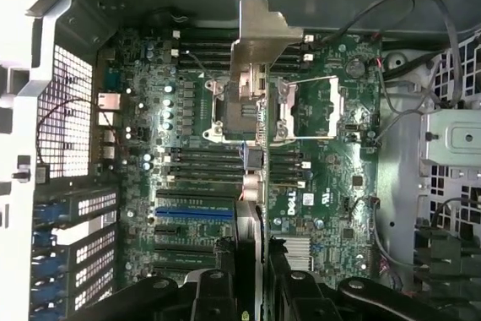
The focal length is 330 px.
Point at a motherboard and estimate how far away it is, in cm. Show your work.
Location: (187, 123)
Opposite edges: (116, 157), (377, 160)
Size in the image = √((377 − 116)² + (160 − 157)²) = 261 px
Real size ≈ 28.9 cm
Depth = focal length × real size ÷ size in the image = 330 × 28.9 ÷ 261 = 36.5 cm
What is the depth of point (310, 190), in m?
0.366
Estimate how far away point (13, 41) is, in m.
0.402
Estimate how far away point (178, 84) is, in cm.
37.3
